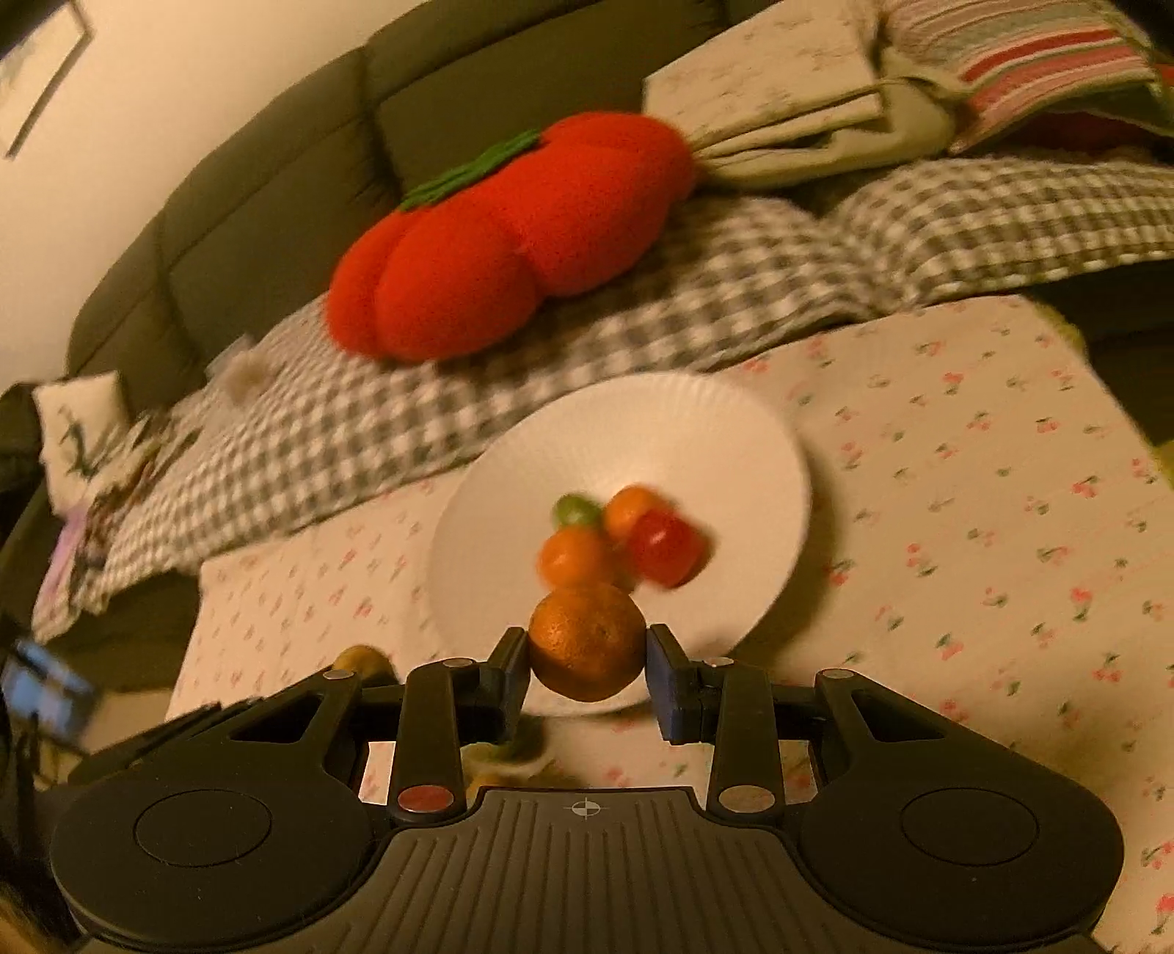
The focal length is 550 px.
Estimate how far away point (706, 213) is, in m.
0.44
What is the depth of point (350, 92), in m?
0.68
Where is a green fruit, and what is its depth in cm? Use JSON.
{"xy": [572, 511], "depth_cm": 30.8}
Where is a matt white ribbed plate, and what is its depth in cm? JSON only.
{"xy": [698, 439], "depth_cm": 30.6}
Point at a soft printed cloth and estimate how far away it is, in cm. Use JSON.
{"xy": [988, 558], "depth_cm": 21.3}
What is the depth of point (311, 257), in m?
0.80
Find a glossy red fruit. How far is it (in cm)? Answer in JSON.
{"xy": [666, 548], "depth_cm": 25.5}
